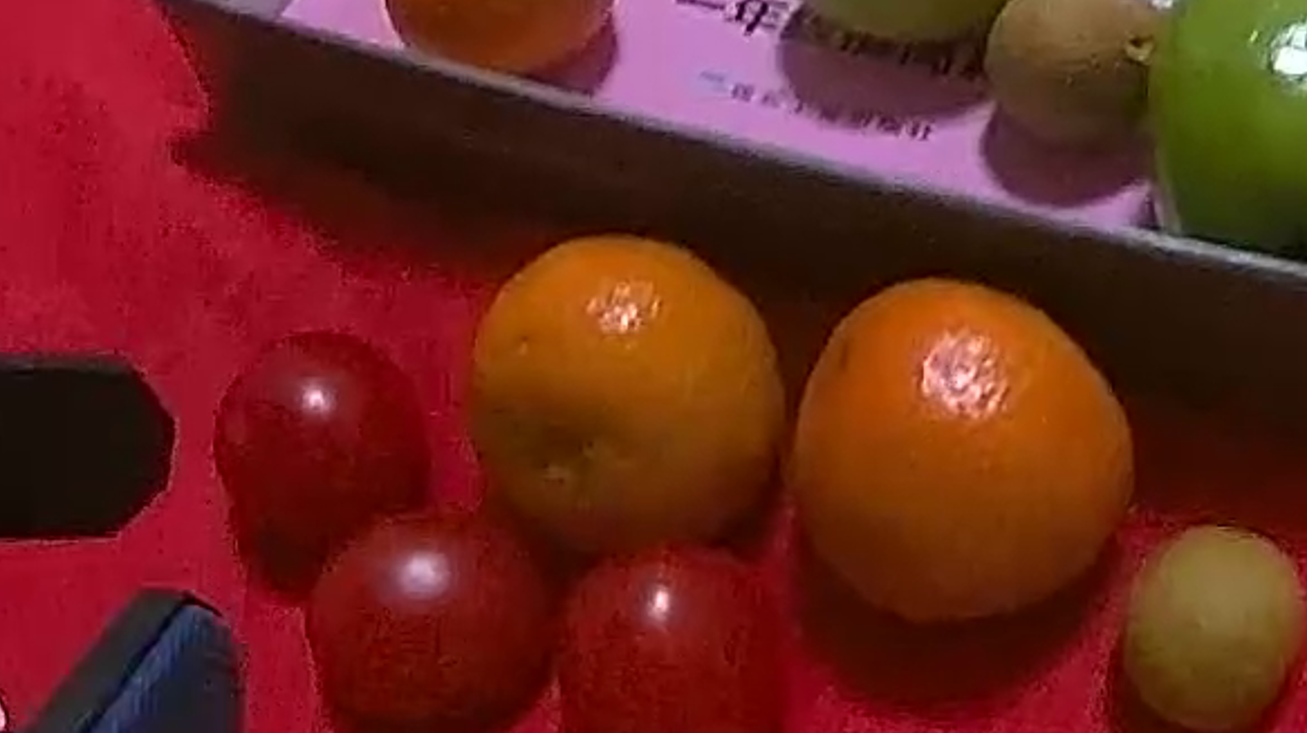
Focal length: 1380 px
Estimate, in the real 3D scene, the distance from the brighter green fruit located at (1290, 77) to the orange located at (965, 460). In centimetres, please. 6.0 cm
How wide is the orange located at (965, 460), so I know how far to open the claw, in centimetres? 4.0 cm
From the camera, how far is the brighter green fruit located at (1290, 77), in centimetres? 15.9 cm
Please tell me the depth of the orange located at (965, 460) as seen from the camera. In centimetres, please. 15.2 cm
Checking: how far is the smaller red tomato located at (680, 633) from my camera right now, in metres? 0.158 m
